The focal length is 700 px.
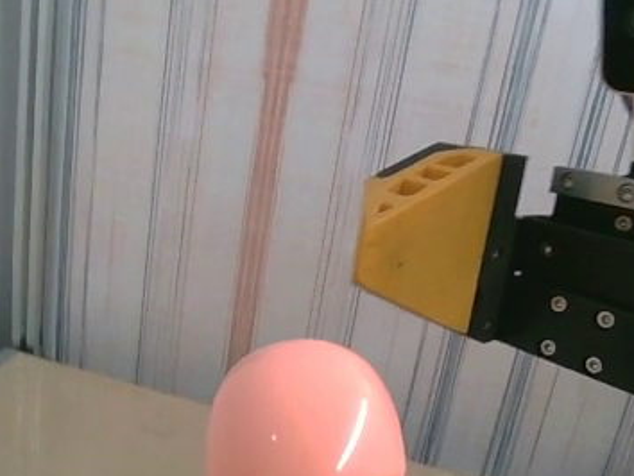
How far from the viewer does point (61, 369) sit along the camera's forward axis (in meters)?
0.751

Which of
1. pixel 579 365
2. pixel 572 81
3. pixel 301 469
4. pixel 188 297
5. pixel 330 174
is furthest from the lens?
pixel 188 297

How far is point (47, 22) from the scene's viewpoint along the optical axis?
73.9 cm

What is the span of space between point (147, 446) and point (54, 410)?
10.6 cm

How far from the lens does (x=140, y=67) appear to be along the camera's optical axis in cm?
74.2

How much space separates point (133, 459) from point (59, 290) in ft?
0.940

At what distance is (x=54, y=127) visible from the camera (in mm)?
777

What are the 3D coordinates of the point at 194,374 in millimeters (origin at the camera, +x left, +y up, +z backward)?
(143, -160, -806)

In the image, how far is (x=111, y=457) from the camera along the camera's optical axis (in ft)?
2.012

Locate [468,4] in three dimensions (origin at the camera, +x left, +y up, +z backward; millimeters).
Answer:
(-138, 211, -653)

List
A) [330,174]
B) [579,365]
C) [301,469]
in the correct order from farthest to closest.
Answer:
[330,174]
[579,365]
[301,469]

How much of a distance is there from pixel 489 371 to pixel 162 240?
381mm

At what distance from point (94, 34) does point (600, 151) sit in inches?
20.54

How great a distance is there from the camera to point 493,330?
23.5 centimetres

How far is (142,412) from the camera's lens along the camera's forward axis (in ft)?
2.269

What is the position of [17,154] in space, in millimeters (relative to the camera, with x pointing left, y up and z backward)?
(331, 91, -773)

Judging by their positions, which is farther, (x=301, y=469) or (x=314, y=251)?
(x=314, y=251)

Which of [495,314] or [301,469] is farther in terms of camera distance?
[495,314]

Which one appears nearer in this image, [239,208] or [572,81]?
[572,81]

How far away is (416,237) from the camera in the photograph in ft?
0.661

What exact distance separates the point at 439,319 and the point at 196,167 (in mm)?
566

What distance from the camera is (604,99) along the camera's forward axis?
643 mm

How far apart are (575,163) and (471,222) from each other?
490mm
